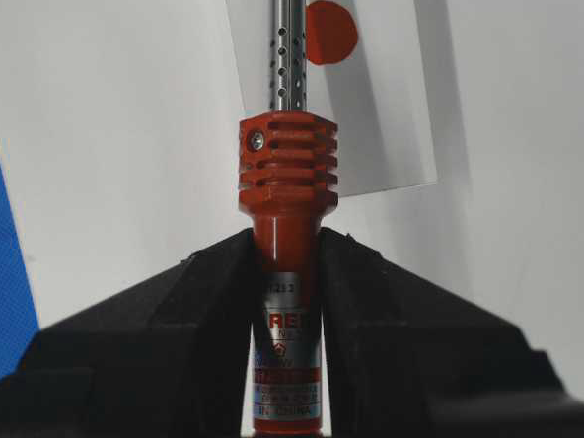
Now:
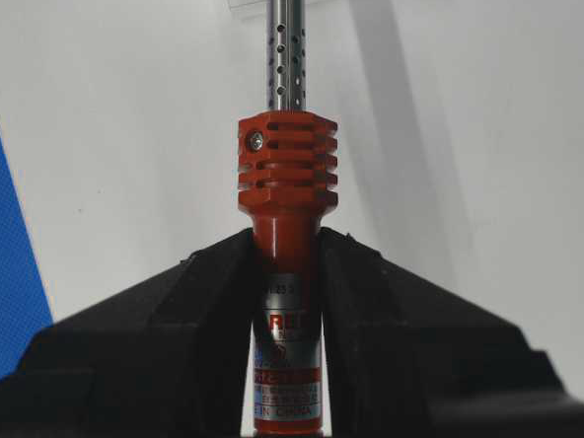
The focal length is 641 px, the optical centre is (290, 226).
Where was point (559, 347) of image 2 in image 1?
out of view
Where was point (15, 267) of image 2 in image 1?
hidden
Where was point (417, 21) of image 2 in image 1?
[438, 211]
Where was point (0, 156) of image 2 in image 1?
[30, 311]
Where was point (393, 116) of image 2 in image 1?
hidden
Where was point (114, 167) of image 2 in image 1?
hidden
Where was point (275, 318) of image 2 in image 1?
moved
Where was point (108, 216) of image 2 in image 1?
hidden
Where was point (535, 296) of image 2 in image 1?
out of view
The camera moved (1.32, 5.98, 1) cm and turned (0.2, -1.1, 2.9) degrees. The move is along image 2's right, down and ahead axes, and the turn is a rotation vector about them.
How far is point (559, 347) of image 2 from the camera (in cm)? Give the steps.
In image 1: out of view, so can't triangulate
Estimated depth ≈ 22.0 cm
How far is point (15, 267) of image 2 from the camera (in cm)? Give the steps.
In image 1: hidden, so can't triangulate
Estimated depth ≈ 22.5 cm
